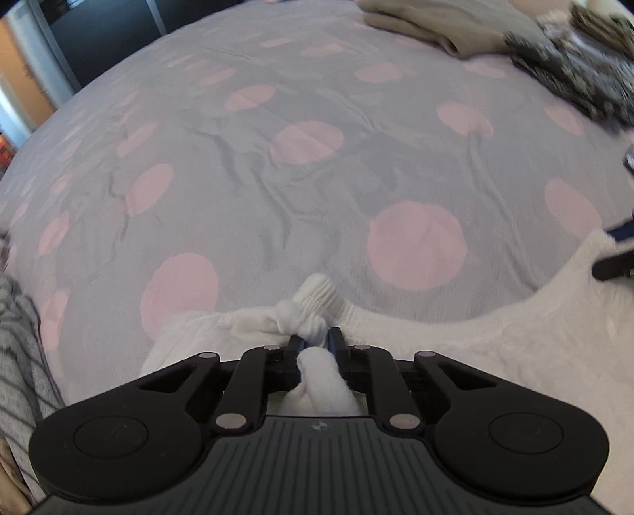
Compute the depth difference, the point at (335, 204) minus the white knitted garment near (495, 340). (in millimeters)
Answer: 83 millimeters.
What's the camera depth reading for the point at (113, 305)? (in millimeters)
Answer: 206 millimeters.
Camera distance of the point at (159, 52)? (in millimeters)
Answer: 710 millimeters.
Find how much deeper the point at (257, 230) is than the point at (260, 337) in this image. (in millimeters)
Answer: 72 millimeters.
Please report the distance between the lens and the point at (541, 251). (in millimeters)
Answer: 178 millimeters.
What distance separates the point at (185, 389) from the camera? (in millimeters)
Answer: 69 millimeters.
